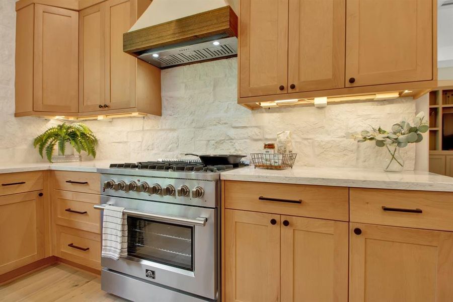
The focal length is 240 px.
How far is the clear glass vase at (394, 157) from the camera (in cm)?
148.1
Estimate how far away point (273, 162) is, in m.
1.602
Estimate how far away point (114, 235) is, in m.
1.624
